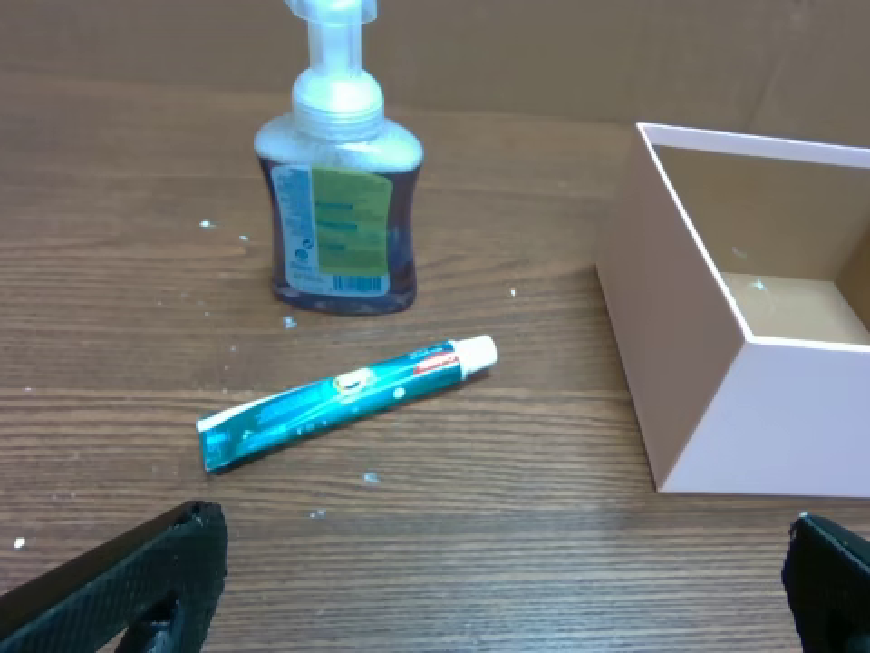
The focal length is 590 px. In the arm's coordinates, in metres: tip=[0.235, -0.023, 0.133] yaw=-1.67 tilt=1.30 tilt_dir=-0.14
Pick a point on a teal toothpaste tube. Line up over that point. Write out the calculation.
Teal toothpaste tube: at (269, 423)
Spot straight below the gripper: below the image
Error right in the image ≈ -0.085 m
Error up in the image ≈ 0.121 m
Image right, in the arm's axes = (cos(yaw), sin(yaw)) = (cos(-1.67), sin(-1.67)) = (-0.099, -0.995)
Image up, in the arm's axes = (-sin(yaw), cos(yaw)) = (0.995, -0.099)
Move = error right × image right + error up × image up = -0.085 × (-0.099, -0.995) + 0.121 × (0.995, -0.099) = (0.129, 0.073) m
Goal = tip + move = (0.235, -0.023) + (0.129, 0.073) = (0.364, 0.050) m
Distance to move = √(0.129² + 0.073²) = 0.148 m
Lined up before moving (within 0.02 m)? 0.148 ≥ 0.02, so no
